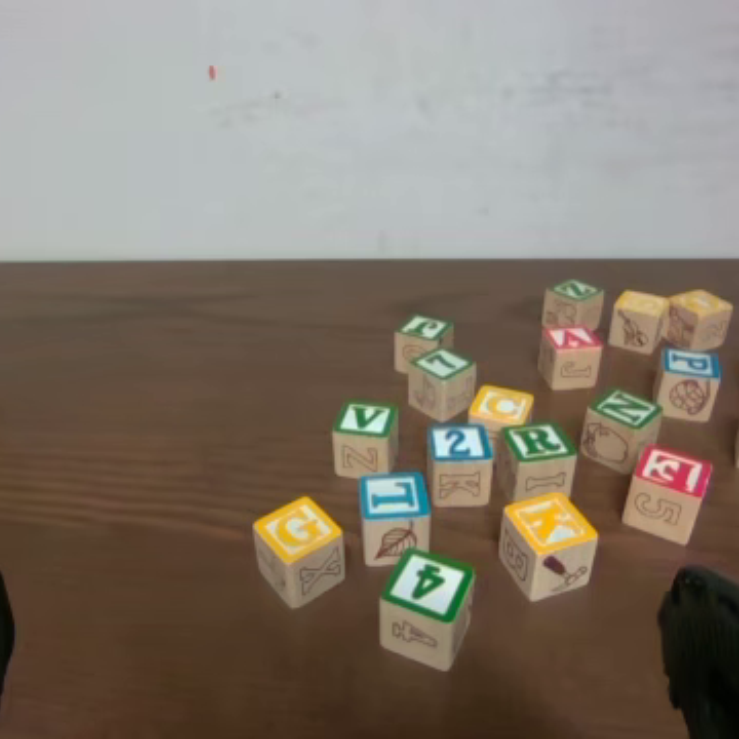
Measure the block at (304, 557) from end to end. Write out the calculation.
True span ≈ 4.0 cm
Edges: (277, 511), (324, 590)
Span in the image = √((324 − 277)² + (590 − 511)²) = 92 px
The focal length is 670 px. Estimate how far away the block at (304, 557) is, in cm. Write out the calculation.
Distance from the camera = focal length × true span / span in the image = 670 × 4.0 / 92 = 29.1 cm
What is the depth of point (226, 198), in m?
0.608
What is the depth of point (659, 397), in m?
0.388
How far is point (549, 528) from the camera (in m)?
0.283
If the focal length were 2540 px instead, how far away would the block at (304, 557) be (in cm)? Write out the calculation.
Distance from the camera = focal length × true span / span in the image = 2540 × 4.0 / 92 = 110.4 cm
